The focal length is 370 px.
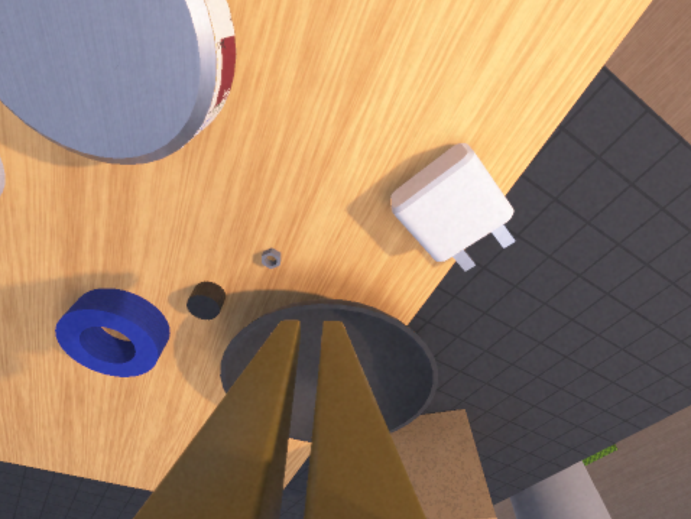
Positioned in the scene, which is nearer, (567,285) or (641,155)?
(641,155)

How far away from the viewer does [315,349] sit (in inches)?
9.50

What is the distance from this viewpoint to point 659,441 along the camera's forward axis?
5.306 feet

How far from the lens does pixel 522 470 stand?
0.34m

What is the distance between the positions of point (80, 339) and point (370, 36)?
0.742 feet

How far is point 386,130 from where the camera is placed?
167 millimetres

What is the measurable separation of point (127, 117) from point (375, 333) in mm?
170

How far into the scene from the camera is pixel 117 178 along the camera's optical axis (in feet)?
0.59

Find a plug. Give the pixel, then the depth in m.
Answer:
(453, 206), 0.165 m

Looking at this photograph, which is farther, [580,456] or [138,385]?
[580,456]

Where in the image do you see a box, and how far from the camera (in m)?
(448, 477), 0.247 m

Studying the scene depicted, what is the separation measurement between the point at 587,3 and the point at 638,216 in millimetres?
107

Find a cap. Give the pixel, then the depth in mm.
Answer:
(205, 301), 208 mm

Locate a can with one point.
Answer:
(107, 64)

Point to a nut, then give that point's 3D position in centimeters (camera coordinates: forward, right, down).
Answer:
(271, 262), at (20.5, -4.2, 0.2)

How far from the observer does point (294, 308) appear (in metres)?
0.18

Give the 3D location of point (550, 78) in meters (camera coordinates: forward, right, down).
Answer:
(0.155, 0.084, -0.074)

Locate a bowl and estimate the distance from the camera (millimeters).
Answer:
(375,346), 239 millimeters

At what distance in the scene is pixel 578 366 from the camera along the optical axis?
0.842 ft

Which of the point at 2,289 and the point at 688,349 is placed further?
the point at 688,349

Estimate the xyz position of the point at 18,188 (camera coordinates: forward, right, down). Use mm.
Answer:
(184, -164, -35)

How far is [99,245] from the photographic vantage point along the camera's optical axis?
20.2 centimetres

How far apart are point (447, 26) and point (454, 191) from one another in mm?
63
